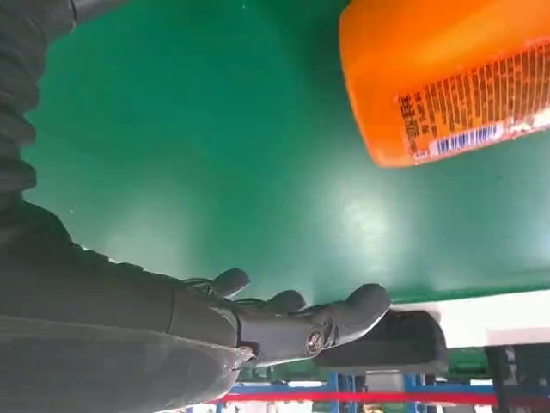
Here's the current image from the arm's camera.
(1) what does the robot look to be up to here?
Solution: It seems to be reaching over the table with its hand, maybe to grasp the orange container.
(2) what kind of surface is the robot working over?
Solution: A smooth green tabletop
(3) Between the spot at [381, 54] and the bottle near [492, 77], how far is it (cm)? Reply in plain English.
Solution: I'd say 4.4 cm.
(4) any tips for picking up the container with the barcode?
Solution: Grip it gently around the body so the plastic doesn't get squashed.
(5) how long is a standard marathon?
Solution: About 42.2 km
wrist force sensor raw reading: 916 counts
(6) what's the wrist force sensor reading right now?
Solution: 916 counts
